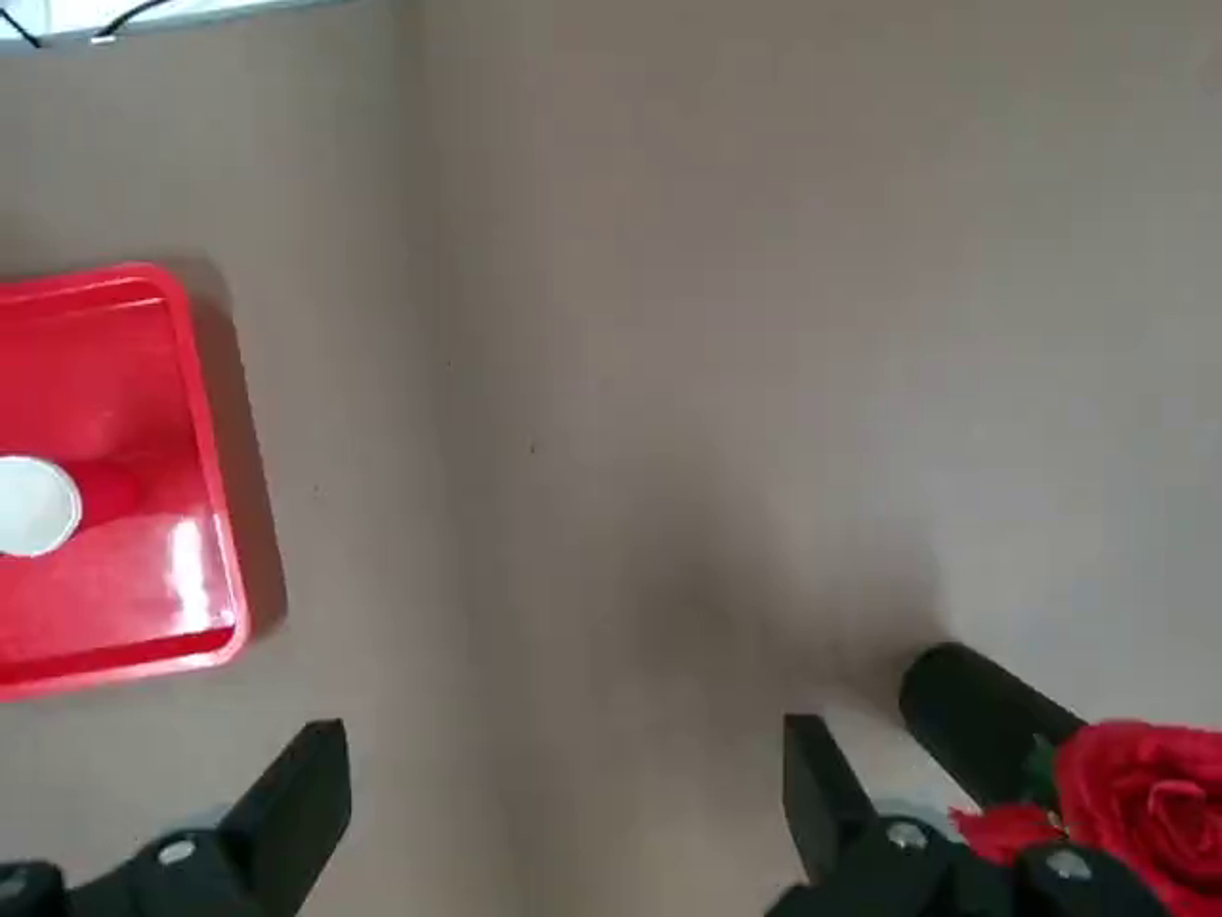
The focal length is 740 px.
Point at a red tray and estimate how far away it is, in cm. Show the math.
Location: (142, 597)
Edges: (64, 277), (128, 679)
Span in pixels = √((128 - 64)² + (679 - 277)²) = 407 px
Real span ≈ 33.3 cm
Depth = focal length · real span / span in pixels = 740 · 33.3 / 407 = 60.5 cm
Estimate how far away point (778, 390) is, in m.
0.63
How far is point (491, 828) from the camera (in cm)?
65.5
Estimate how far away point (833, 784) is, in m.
0.11
